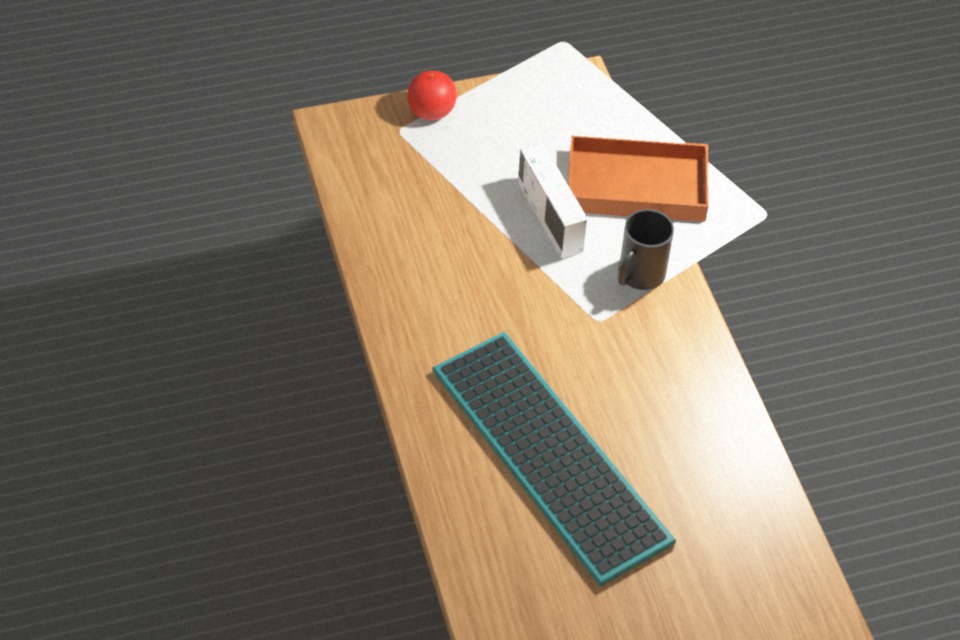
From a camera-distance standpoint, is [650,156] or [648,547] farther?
[650,156]

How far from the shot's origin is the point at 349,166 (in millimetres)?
2892

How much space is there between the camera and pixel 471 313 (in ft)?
8.886

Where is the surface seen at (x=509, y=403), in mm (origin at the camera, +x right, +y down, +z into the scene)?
(43, 123, 2584)

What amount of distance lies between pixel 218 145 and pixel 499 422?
4.750 ft

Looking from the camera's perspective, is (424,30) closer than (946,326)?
No

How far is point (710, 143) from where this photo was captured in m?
3.827

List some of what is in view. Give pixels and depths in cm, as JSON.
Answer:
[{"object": "mug", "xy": [645, 249], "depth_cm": 267.2}, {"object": "tray", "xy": [639, 177], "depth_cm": 289.2}]

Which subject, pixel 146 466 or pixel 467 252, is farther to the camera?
pixel 146 466

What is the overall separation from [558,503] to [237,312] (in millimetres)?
1208

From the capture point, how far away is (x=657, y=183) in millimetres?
2884

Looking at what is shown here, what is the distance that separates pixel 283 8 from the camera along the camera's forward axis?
159.57 inches

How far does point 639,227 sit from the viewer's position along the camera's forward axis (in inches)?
107.90

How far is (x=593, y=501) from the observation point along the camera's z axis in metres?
2.484

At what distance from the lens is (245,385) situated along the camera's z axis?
133.34 inches

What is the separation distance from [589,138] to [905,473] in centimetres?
94.6

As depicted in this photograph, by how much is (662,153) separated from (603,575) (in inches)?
32.00

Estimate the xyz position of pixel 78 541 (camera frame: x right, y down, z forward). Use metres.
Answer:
(-0.721, 0.398, 3.161)
